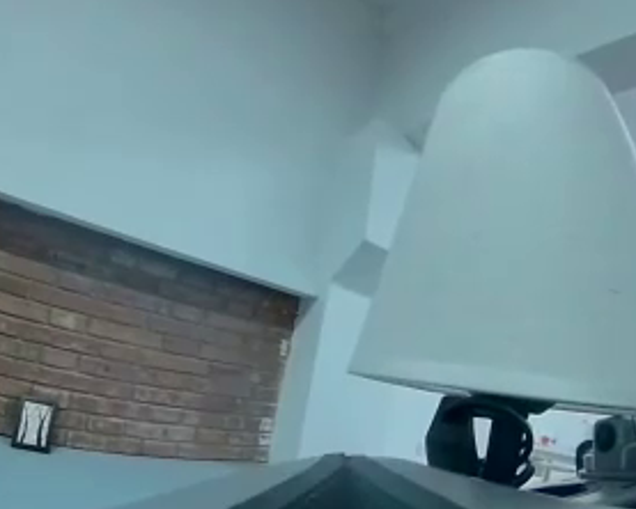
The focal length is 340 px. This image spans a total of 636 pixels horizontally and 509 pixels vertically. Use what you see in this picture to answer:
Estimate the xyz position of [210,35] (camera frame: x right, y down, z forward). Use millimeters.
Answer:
(-415, -839, 1199)

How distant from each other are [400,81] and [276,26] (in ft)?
1.990

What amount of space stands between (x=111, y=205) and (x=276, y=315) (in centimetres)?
71.0

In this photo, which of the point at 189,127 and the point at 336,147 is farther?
the point at 336,147

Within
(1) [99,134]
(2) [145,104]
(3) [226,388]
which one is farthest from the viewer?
(3) [226,388]

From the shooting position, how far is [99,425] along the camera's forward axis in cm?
91.8

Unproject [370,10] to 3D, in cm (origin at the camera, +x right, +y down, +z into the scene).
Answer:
(28.6, -142.8, 179.6)

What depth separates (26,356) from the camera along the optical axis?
0.839 m

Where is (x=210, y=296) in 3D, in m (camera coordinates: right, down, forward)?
(-0.386, 0.148, 1.207)

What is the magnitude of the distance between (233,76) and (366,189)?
2.151 ft

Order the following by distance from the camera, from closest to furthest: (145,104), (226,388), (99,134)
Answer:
1. (99,134)
2. (145,104)
3. (226,388)

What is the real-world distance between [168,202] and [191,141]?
232 millimetres

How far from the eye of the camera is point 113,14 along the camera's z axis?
3.264ft

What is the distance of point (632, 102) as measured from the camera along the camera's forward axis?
2.015 meters

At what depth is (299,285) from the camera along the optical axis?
125.7 centimetres

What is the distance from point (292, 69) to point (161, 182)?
760 mm

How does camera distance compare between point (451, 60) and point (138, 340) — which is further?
point (451, 60)

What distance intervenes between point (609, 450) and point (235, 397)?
4.008 feet

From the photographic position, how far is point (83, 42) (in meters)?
0.933

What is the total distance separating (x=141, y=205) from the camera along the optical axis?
0.987m

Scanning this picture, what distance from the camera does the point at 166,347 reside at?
42.93 inches

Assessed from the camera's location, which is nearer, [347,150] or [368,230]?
[368,230]

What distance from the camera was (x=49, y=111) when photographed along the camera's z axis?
86.1 centimetres
